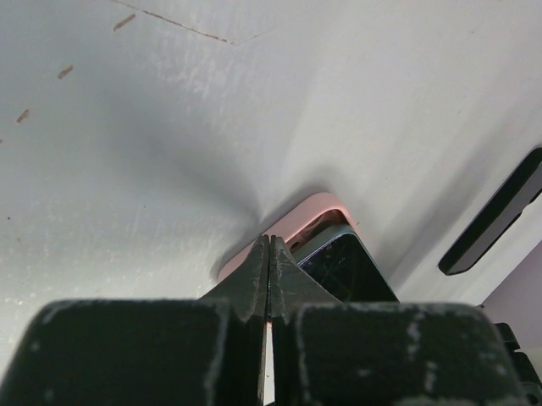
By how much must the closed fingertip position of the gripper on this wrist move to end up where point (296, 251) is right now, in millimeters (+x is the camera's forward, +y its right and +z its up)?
(12, 13, -5)

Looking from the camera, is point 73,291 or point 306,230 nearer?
point 73,291

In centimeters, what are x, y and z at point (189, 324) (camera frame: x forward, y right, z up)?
(3.3, -0.8, -1.2)

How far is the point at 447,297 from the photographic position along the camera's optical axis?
1.568 ft

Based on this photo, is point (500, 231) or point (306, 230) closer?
point (306, 230)

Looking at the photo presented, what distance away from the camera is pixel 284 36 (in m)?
0.106

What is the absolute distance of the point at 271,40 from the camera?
0.105m

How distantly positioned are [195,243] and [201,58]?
0.247ft

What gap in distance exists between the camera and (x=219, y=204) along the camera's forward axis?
136mm

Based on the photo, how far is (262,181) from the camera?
0.462 ft

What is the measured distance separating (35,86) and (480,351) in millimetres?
102

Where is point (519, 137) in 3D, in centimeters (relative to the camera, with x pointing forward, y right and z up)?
(25.9, 19.5, 5.4)

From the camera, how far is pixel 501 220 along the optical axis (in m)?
0.333

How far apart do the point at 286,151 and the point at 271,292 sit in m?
0.068

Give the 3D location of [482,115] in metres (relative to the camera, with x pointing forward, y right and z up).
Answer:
(0.206, 0.131, 0.057)

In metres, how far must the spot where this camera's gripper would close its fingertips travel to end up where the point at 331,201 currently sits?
0.038

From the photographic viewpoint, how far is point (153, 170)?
0.111m

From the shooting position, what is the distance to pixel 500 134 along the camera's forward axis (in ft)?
0.779

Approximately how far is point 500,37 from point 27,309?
24.3 cm

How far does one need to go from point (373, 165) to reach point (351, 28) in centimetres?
7.7

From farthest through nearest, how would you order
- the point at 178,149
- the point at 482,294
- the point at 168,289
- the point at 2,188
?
the point at 482,294
the point at 168,289
the point at 178,149
the point at 2,188

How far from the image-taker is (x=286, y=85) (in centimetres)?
11.8

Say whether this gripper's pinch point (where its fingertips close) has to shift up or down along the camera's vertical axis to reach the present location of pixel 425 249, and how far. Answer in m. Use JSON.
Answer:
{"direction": "down", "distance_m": 0.023}

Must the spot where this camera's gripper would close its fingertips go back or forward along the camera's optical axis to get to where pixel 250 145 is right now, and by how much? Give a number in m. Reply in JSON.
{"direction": "back", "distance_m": 0.024}

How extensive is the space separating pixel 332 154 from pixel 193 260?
8.0 cm

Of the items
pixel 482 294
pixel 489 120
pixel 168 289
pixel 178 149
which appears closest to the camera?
pixel 178 149

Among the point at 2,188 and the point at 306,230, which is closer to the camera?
the point at 2,188
